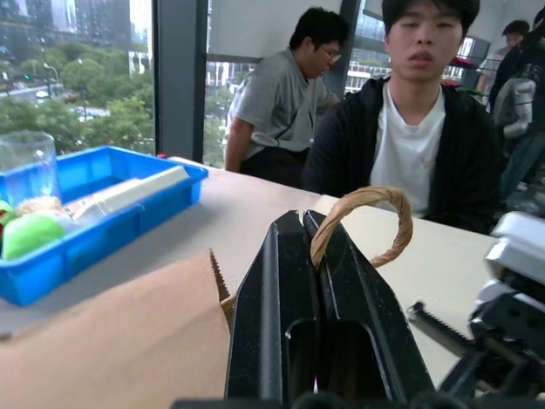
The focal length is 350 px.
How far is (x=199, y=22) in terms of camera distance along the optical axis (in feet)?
3.49

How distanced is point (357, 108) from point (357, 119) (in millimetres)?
28

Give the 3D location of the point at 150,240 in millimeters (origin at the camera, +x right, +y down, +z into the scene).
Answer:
(-170, 50, 478)

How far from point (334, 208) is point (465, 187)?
89.4 cm

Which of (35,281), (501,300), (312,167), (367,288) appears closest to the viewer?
(367,288)

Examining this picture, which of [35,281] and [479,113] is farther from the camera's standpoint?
[479,113]

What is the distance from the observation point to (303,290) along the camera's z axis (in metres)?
0.06

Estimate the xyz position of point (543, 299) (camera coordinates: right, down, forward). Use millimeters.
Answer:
(139, 49, 174)

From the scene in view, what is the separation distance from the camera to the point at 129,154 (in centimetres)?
64.5

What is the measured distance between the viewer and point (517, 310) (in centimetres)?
17.6

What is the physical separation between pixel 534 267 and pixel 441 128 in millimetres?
750

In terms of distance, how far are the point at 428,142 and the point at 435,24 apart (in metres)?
0.26

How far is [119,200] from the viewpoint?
433 millimetres

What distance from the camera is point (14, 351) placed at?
0.815ft

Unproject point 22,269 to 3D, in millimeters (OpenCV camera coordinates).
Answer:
(-240, 63, 326)

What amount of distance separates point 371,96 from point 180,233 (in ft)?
1.98

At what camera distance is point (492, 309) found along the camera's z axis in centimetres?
18.0

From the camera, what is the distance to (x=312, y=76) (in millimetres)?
1147

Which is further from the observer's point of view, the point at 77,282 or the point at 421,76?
the point at 421,76

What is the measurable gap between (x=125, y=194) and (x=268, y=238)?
41.2cm

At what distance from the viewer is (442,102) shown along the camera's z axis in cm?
83.9

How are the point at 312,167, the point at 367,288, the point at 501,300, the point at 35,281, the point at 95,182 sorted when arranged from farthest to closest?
the point at 312,167 > the point at 95,182 > the point at 35,281 > the point at 501,300 > the point at 367,288

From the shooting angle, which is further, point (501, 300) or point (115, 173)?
point (115, 173)
